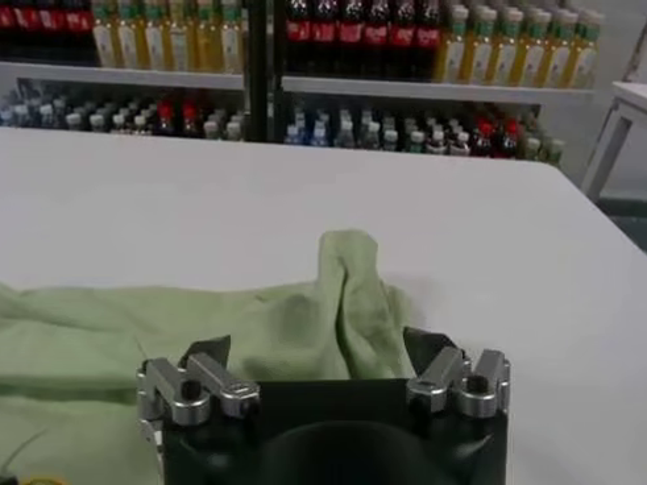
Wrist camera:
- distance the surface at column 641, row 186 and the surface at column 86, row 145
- ~2.36 m
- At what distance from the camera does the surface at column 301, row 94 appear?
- ~1.48 m
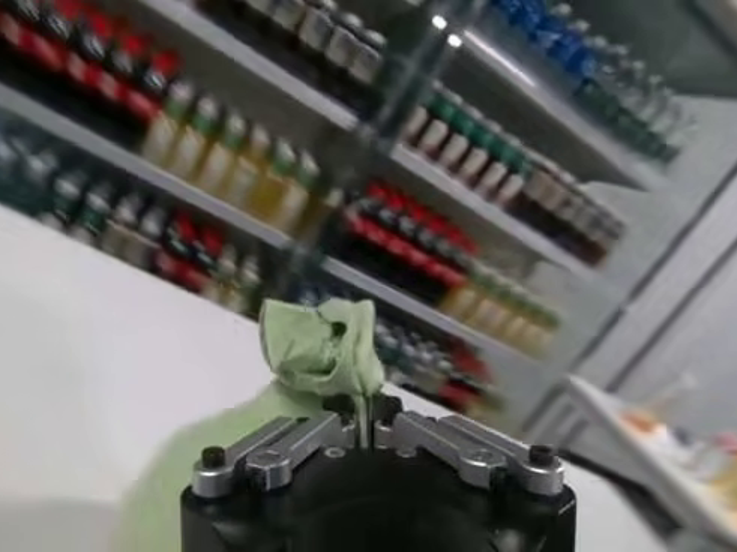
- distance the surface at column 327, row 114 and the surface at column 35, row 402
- ~1.08 m
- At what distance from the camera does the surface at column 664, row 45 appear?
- ~1.54 m
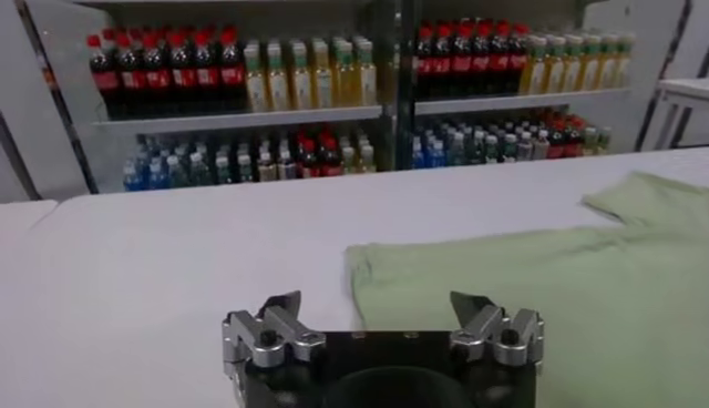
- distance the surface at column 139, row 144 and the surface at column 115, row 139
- ~0.08 m
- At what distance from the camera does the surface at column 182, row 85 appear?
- ~1.11 m
